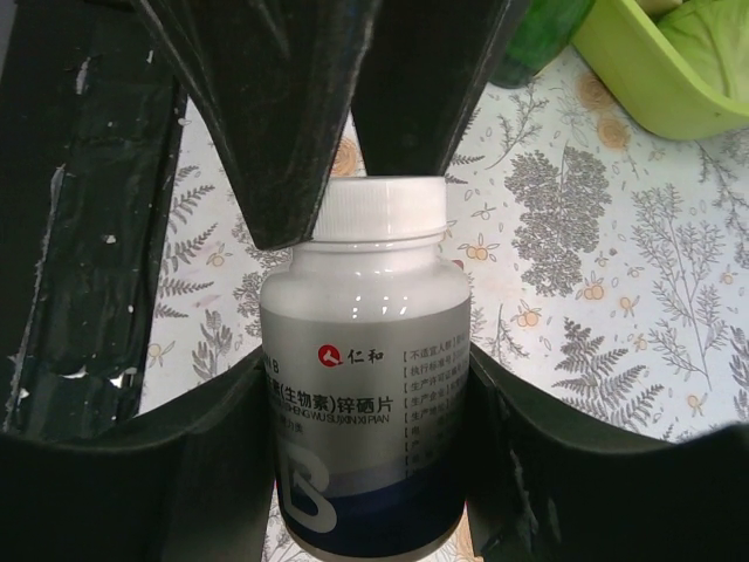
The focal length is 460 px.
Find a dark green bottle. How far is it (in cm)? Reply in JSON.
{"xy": [550, 24], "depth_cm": 31.8}
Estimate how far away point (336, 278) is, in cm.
9.2
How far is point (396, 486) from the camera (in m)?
0.099
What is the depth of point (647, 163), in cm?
38.6
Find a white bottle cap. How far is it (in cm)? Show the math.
Pixel: (363, 210)
Endpoints: (379, 177), (379, 240)
Size in the image = 240 - 177 = 63 px
Physical size ~ 1.2 cm
Depth = focal length * physical size / size in the image = 460 * 1.2 / 63 = 8.8 cm
